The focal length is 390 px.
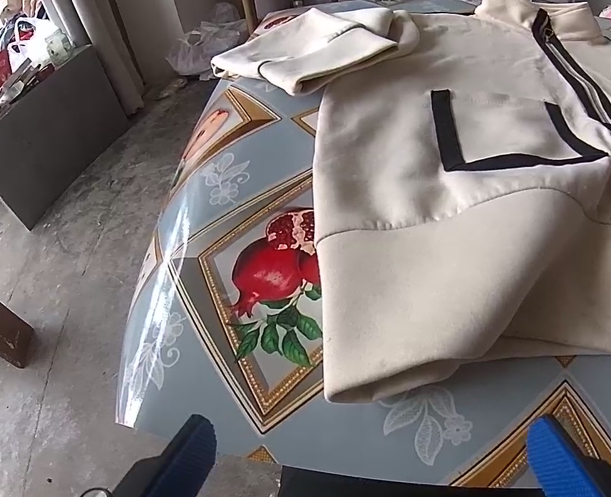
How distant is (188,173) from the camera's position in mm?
315

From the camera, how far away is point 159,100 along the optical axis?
4.837ft

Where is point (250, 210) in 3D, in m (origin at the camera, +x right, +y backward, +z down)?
(-0.037, -0.255, -0.025)

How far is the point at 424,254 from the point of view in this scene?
0.549 feet

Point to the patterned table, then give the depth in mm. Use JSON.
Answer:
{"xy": [241, 281], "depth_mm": 220}

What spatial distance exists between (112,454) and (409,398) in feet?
2.369

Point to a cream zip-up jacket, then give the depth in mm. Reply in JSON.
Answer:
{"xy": [466, 219], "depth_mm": 170}

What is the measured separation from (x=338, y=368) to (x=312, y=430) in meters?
0.041

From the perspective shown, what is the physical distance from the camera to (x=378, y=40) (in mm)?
306

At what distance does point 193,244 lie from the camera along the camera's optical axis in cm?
24.7

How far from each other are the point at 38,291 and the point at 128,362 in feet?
3.350

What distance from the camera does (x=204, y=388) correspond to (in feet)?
0.612

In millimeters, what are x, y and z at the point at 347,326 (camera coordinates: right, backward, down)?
(17, -158, 32)

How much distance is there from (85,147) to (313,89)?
1.278 m

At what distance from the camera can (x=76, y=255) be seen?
3.278 ft

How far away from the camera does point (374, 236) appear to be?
0.632ft

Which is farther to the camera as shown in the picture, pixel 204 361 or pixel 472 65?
pixel 472 65

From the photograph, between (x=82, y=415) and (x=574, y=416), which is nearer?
(x=574, y=416)

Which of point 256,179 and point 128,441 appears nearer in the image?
point 256,179
